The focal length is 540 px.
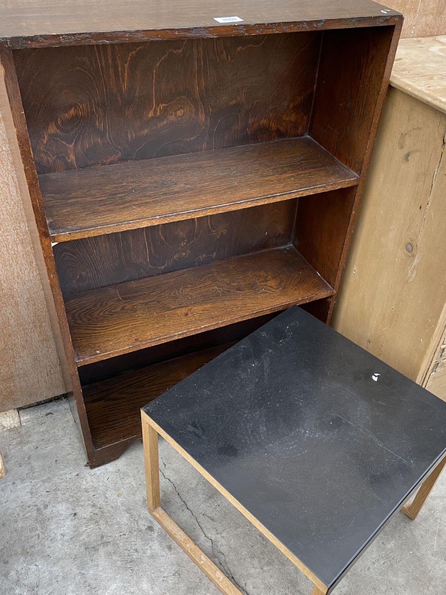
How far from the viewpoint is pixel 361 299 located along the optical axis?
67.2 inches

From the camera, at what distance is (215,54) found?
1411 millimetres

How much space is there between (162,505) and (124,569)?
0.72 ft

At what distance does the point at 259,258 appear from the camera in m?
1.88

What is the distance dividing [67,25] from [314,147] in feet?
2.67

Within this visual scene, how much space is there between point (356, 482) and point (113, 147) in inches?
40.5

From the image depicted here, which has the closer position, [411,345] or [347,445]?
[347,445]

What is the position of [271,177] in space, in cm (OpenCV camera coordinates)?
(13, -32, 147)

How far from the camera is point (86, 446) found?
5.54ft

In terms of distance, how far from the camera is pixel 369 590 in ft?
4.92

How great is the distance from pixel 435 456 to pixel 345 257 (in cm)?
66

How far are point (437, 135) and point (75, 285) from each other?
108 centimetres

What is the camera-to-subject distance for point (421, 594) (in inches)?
59.0

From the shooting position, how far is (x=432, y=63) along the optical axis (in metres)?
1.50

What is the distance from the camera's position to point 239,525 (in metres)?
1.64

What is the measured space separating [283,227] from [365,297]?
1.28ft

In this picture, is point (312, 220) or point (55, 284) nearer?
point (55, 284)

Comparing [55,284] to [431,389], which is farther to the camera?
[431,389]

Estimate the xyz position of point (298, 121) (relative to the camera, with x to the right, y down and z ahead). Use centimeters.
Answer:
(23, -53, 164)

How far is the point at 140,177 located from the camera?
1.43 m

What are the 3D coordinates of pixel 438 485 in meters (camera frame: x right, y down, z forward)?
(0.73, 0.63, 1.78)
